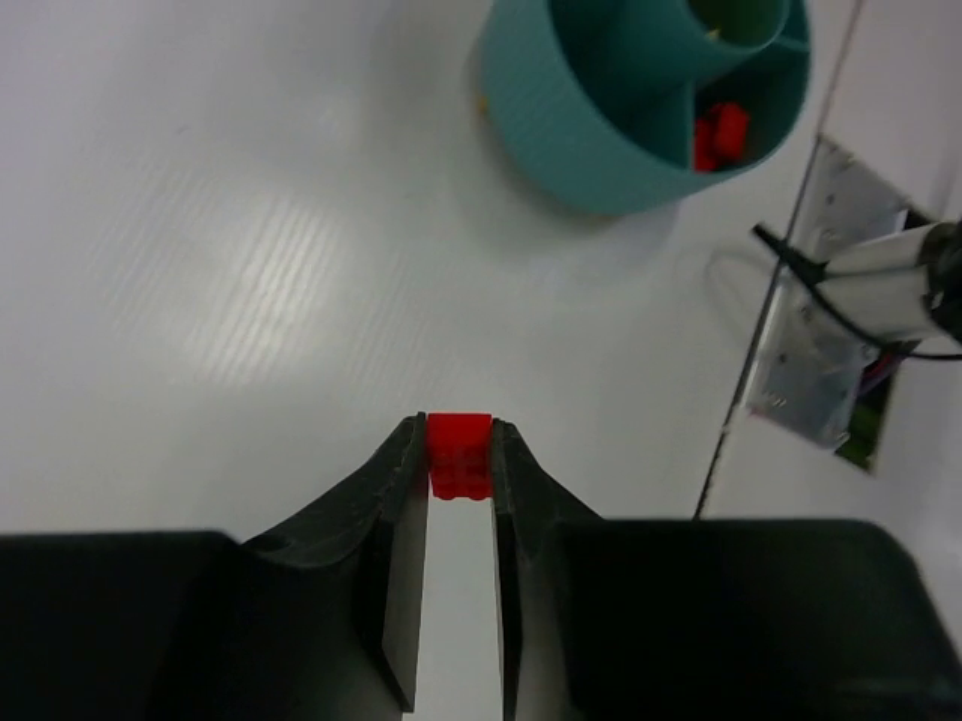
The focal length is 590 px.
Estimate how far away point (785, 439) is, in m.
0.386
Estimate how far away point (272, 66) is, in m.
0.283
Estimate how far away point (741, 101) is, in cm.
31.0
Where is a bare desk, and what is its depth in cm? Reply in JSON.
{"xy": [227, 242], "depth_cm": 27.3}
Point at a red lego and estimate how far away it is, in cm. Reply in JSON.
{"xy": [459, 445], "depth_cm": 13.8}
